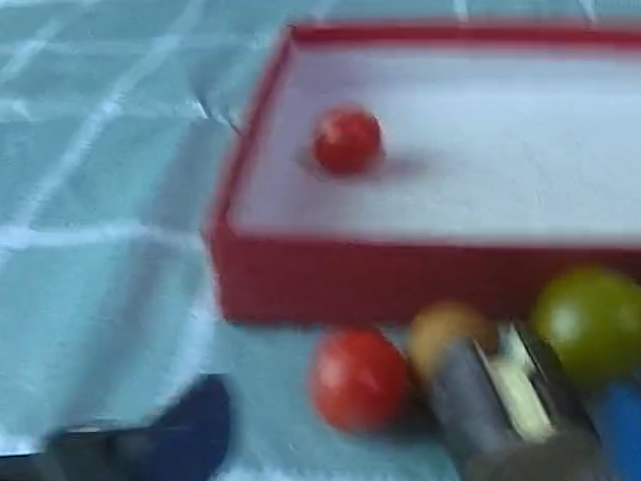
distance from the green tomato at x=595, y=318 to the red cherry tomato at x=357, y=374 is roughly 0.064 meters
